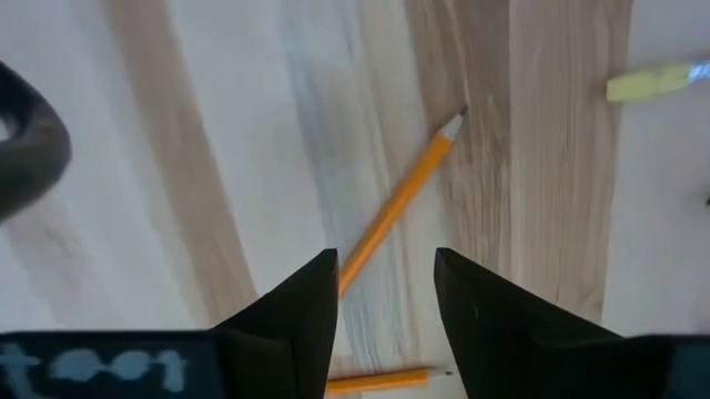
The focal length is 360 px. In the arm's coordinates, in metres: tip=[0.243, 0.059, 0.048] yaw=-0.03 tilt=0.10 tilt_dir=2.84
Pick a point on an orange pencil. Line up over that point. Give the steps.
Orange pencil: pixel (419, 172)
Spot straight below the gripper: (392, 205)
Error right in the picture ≈ 0.012 m
Error up in the picture ≈ 0.016 m
Picture right, in the arm's axes = (cos(yaw), sin(yaw)) = (cos(-0.03), sin(-0.03)) = (1.000, -0.030)
Picture up, in the arm's axes = (-sin(yaw), cos(yaw)) = (0.030, 1.000)
Move = error right * picture right + error up * picture up = 0.012 * (1.000, -0.030) + 0.016 * (0.030, 1.000) = (0.012, 0.016) m
Target = tip + move = (0.243, 0.059) + (0.012, 0.016) = (0.255, 0.075) m
Distance to move = sqrt(0.012^2 + 0.016^2) = 0.02000 m
Lined up to begin with (within 0.02 m)? 0.02000 >= 0.02, so no
